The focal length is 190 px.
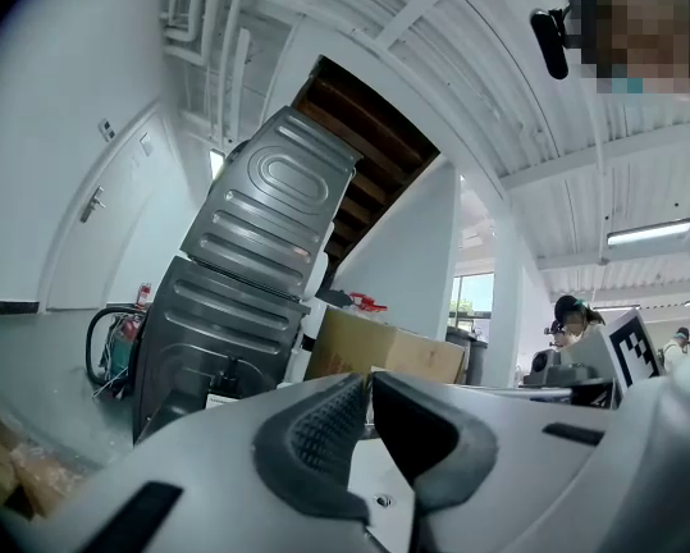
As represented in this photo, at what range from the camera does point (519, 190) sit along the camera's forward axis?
1.338m

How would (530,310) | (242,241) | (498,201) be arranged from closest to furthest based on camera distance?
(242,241) < (498,201) < (530,310)

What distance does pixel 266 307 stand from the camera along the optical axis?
26.05 inches

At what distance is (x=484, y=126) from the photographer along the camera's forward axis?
1.128m

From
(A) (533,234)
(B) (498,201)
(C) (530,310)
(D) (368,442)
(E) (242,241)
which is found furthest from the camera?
(C) (530,310)

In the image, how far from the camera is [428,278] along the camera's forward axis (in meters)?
1.258

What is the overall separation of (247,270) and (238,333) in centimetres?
21.6

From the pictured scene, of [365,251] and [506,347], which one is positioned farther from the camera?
[365,251]

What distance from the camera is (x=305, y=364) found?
3.886 ft

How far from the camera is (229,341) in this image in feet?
1.935

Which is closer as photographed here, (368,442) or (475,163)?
(368,442)

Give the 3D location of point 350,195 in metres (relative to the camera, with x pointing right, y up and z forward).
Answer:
(0.042, 0.820, 1.863)

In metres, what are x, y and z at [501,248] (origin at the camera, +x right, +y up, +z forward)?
(1.560, 0.288, 1.571)

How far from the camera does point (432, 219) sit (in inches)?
56.92

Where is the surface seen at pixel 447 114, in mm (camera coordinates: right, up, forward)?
(711, 1193, 1043)

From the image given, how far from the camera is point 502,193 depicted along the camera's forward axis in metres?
1.420

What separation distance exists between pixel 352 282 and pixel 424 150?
5.100 feet

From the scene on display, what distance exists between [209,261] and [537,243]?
3615mm

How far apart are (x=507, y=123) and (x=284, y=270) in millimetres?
1977

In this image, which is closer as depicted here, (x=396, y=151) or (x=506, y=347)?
(x=506, y=347)

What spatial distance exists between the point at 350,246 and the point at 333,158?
4.570ft

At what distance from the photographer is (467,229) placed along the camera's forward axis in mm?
2849

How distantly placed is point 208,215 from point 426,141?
178.6cm
